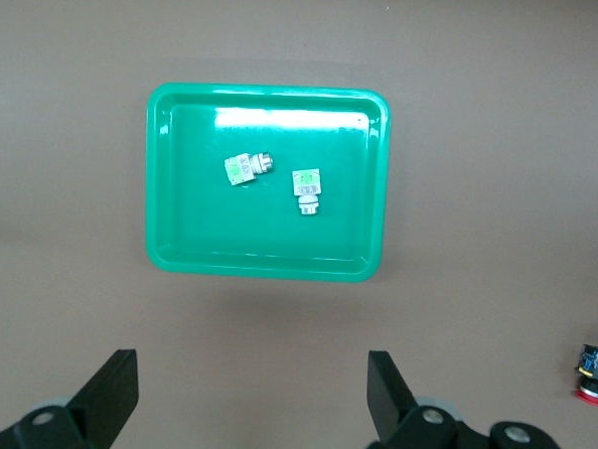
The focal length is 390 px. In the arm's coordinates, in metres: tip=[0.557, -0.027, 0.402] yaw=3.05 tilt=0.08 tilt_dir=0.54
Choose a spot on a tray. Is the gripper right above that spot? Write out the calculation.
Tray: at (209, 227)
Going straight down, the gripper lands at: (289, 216)
Offset right in the picture ~ -0.118 m
Offset up in the picture ~ -0.015 m
Picture right, in the arm's axes = (cos(yaw), sin(yaw)) = (cos(3.05), sin(3.05)) = (-0.996, 0.091)
Picture up, in the arm's axes = (-sin(yaw), cos(yaw)) = (-0.091, -0.996)
Move = offset right * picture right + offset up * picture up = -0.118 * (-0.996, 0.091) + (-0.015) * (-0.091, -0.996) = (0.119, 0.004) m
Goal = tip + move = (0.557, -0.027) + (0.119, 0.004) = (0.676, -0.023) m
Length of the move = sqrt(0.119**2 + 0.004**2) = 0.119 m
Lined up (within 0.02 m)? 0.119 >= 0.02, so no
